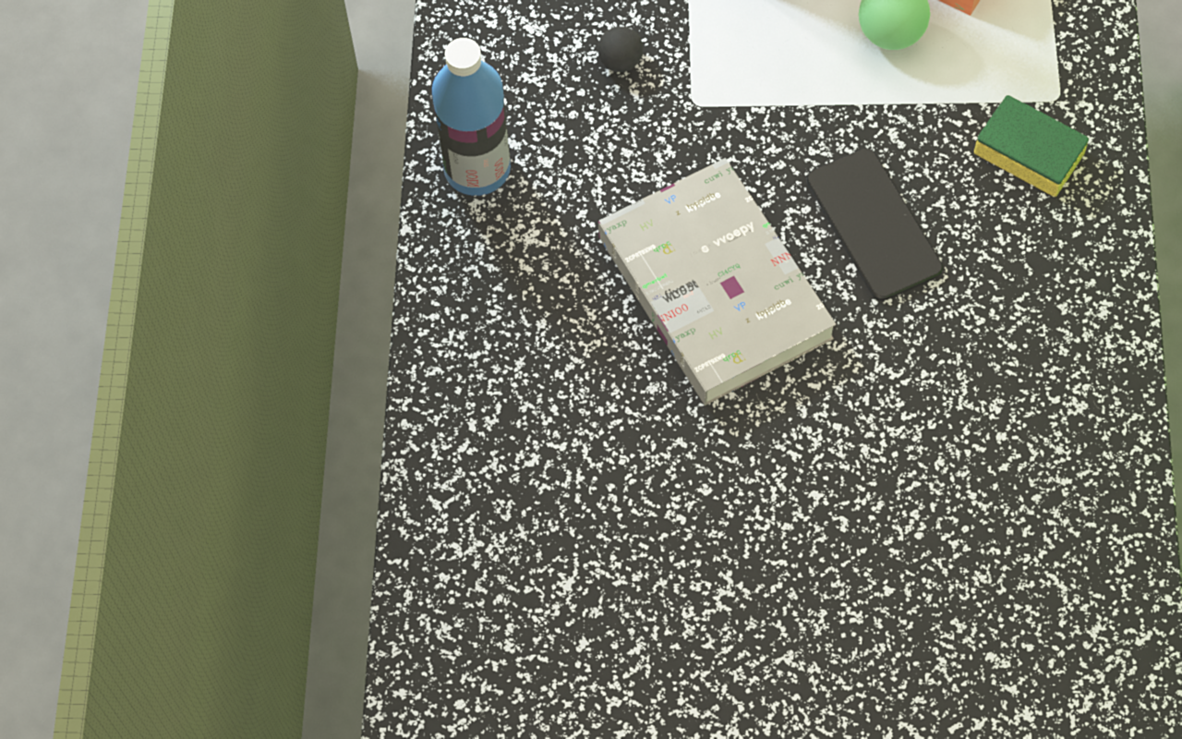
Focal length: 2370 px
Let me check the distance from the sponge located at 1031,145 to the bottle located at 471,121. Answer in feet. Answer in JSON.
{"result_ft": 1.7}
So how far away from us is the book located at 716,281 in this picture? Answer in feet. Answer in JSON.
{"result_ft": 6.9}
i need the depth for the sponge located at 1031,145
Answer in feet. Answer in JSON.
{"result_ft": 7.1}
